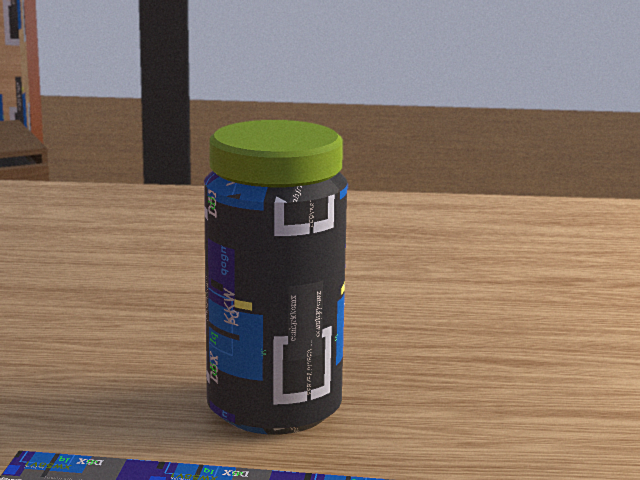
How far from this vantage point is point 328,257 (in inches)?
21.65

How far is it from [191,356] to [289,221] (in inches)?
5.49

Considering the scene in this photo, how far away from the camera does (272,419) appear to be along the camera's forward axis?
1.847 feet

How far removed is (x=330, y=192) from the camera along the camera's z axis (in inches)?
21.35

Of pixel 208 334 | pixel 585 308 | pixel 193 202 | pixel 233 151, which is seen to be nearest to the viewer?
pixel 233 151

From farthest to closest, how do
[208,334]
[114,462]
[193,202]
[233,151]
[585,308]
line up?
[193,202], [585,308], [208,334], [233,151], [114,462]

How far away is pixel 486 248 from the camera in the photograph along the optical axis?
0.805 meters

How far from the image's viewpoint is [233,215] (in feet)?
1.766

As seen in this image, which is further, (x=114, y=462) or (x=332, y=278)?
(x=332, y=278)

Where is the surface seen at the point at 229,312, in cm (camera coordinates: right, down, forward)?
(-3.8, 3.0, 55.3)

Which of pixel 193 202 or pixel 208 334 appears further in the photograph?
pixel 193 202

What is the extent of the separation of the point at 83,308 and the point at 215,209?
0.185 meters

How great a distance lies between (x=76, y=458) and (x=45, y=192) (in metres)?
0.449

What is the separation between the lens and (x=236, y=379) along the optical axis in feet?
1.842

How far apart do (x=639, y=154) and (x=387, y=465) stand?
12.844 feet

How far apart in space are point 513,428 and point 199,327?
0.182 m

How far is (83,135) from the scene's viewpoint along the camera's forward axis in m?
4.416

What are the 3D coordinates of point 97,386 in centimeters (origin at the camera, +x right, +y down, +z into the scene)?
(-10.3, 6.8, 61.4)

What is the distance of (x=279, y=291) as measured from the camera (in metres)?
0.544

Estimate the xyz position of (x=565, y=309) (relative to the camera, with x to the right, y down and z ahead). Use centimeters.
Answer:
(13.2, 3.7, 71.4)

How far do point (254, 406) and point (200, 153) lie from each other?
12.145 ft

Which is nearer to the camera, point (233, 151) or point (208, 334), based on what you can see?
point (233, 151)

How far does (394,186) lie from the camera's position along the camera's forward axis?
392.5cm
